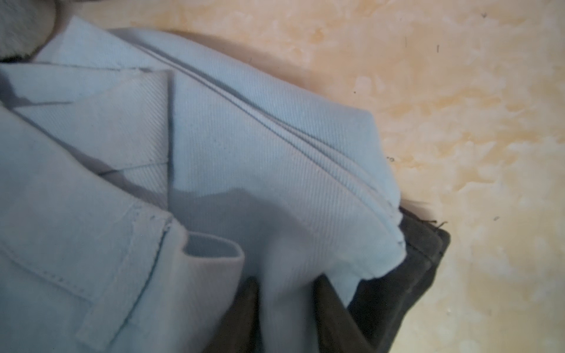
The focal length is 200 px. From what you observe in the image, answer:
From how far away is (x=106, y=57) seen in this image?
0.13 meters

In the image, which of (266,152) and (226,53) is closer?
(266,152)

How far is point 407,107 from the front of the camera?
0.15 metres

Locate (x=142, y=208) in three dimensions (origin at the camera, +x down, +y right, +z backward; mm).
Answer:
(16, -72, -99)

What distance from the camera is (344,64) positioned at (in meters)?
0.16

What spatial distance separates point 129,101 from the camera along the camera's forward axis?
0.12m

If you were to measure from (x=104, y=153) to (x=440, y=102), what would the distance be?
0.23m

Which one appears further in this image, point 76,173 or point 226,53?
point 226,53

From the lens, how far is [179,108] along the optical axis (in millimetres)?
120

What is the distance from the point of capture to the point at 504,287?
12.8cm

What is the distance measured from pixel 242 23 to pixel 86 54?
0.11m

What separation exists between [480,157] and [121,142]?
0.24 meters

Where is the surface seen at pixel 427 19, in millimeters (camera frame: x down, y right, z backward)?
(-120, 116, -163)

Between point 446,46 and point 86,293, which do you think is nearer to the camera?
point 86,293

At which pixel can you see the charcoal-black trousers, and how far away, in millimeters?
[397,290], 107 millimeters

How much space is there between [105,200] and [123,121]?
1.76 inches

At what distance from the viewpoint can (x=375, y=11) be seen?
166 mm

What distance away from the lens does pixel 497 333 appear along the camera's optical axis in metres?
0.12
